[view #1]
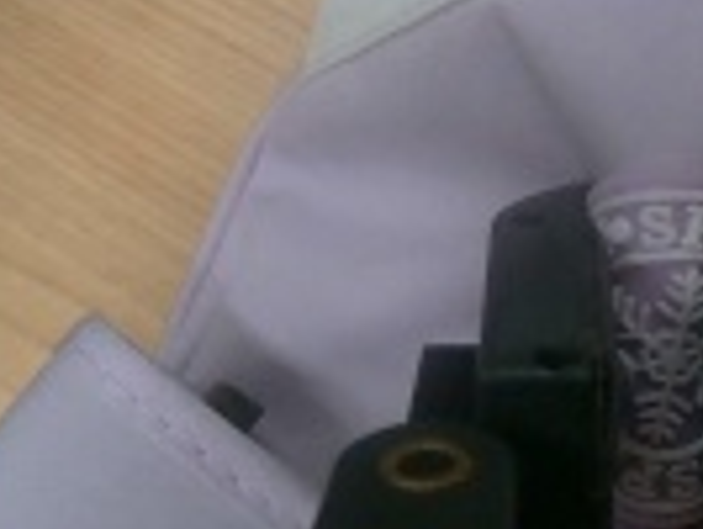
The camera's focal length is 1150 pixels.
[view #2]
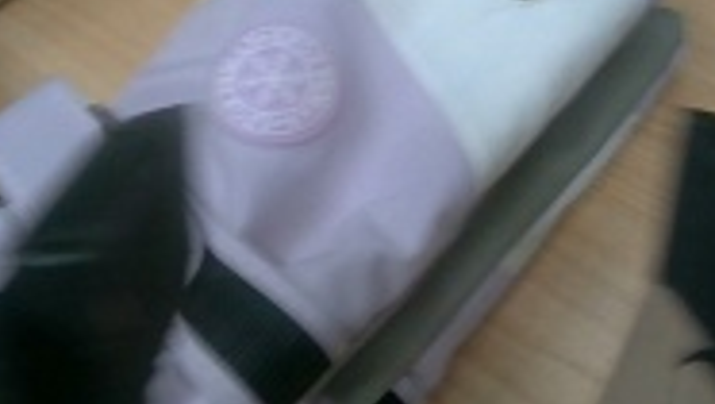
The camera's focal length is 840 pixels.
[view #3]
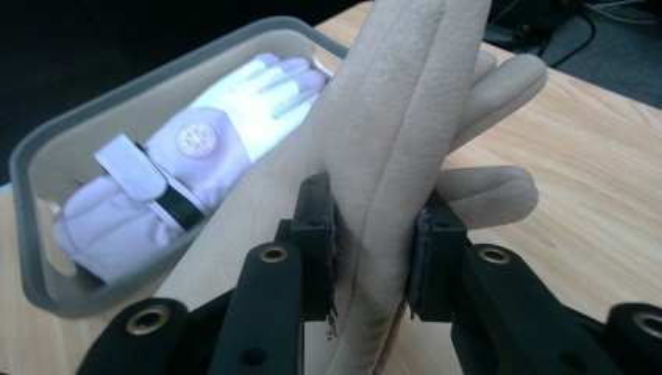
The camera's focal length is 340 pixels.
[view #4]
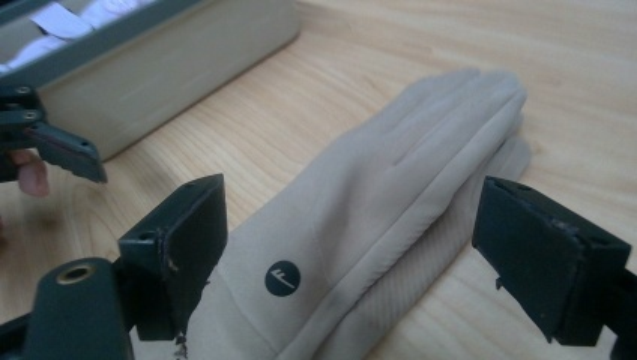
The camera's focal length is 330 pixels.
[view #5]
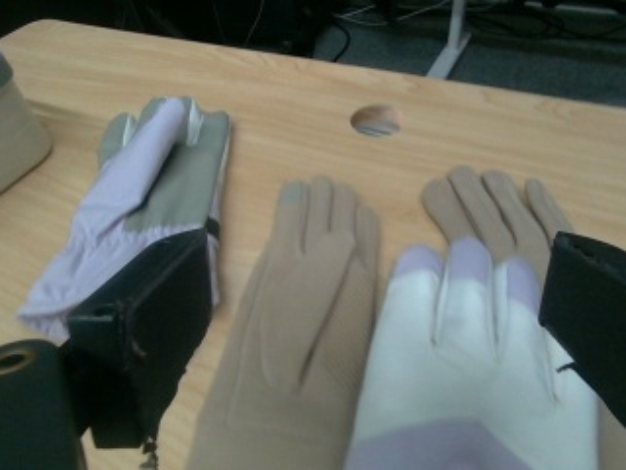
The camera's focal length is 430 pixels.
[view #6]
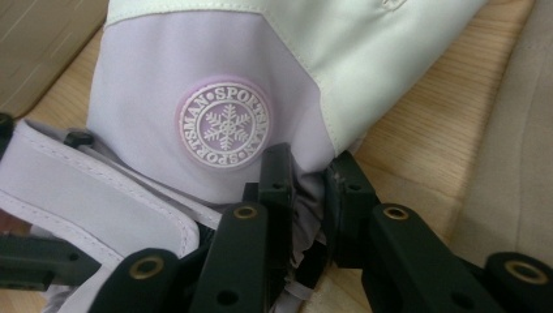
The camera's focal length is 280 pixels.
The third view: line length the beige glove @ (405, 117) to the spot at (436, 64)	0.5 inches.
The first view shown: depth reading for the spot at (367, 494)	2.5 inches.
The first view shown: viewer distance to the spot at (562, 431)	2.7 inches.
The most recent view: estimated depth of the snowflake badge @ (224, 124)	3.4 inches.
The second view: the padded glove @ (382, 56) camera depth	7.3 inches.
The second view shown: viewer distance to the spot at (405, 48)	7.4 inches.
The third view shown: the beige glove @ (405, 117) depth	3.2 inches.
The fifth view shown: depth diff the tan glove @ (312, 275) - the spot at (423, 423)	3.3 inches.
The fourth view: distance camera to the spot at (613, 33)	9.3 inches.
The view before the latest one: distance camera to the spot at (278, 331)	9.7 inches.
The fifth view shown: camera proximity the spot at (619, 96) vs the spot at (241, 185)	The spot at (241, 185).
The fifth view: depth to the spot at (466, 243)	9.9 inches.
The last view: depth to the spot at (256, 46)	3.2 inches.
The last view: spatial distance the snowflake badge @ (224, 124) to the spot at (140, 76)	1.1 inches.
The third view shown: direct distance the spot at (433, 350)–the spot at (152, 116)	12.1 inches.
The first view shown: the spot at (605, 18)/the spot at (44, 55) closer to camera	The spot at (605, 18).
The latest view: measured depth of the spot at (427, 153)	4.5 inches.
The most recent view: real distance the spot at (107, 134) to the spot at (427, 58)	4.1 inches.
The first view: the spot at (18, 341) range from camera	7.9 inches.
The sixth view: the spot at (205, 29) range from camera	3.1 inches.
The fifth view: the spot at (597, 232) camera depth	11.2 inches.
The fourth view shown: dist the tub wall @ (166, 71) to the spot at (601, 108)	12.0 inches.
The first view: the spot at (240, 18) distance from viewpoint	8.4 inches.
